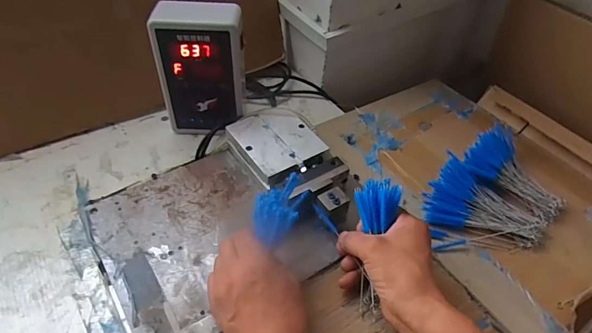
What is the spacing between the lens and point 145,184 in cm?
52.6

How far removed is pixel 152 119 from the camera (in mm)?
628

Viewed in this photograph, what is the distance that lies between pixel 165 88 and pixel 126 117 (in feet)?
0.37

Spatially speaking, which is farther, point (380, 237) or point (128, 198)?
point (128, 198)

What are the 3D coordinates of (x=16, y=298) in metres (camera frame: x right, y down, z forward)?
(-0.293, 0.138, 0.422)

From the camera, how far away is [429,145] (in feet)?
2.02

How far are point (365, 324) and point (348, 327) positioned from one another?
0.058 ft

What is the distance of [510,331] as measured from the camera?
416mm

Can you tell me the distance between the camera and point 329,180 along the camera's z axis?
0.49 meters

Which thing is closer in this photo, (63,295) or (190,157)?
(63,295)

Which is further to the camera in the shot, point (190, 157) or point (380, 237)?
point (190, 157)

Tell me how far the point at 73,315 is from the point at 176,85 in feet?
0.99

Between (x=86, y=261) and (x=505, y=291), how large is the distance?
0.47 meters

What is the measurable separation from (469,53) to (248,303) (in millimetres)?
766

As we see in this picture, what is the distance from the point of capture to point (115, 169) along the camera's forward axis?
0.56 meters

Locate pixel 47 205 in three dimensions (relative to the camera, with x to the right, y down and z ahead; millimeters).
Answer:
(-313, 49, 509)

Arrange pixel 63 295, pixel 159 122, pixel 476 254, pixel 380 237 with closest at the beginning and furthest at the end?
pixel 380 237 → pixel 63 295 → pixel 476 254 → pixel 159 122

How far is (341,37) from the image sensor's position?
2.115 ft

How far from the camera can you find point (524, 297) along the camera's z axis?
1.459ft

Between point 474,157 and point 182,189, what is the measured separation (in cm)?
38.3

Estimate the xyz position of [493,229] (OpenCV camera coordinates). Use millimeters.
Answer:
(243, 77, 496)

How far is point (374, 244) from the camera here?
383 millimetres

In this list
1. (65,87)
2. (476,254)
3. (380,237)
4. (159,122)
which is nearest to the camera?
(380,237)
